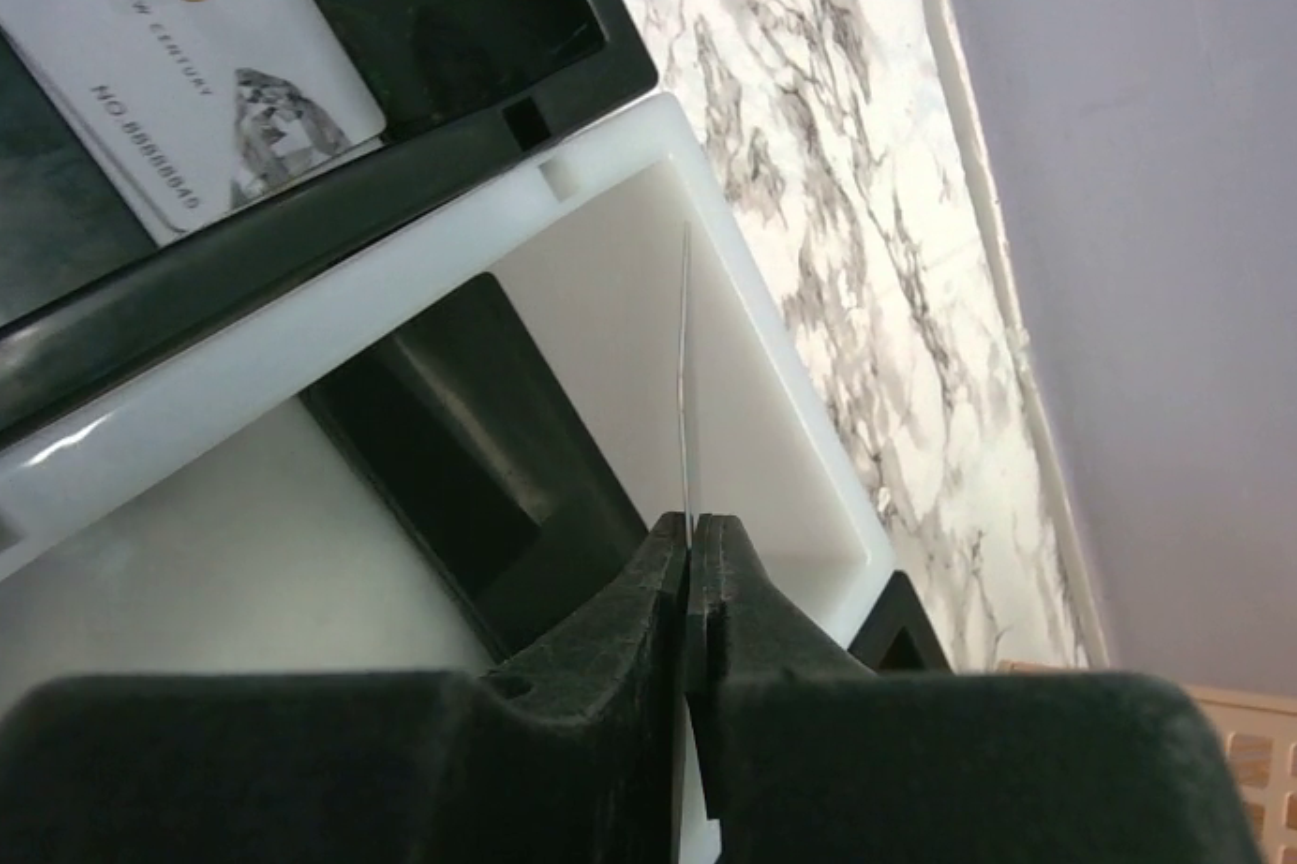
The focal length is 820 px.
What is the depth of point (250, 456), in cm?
16.8
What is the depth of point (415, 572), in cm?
19.1
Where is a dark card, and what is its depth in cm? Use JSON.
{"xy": [469, 441], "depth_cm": 19.8}
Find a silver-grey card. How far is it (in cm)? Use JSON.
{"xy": [177, 75], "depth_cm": 16.3}
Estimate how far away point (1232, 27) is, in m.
0.345
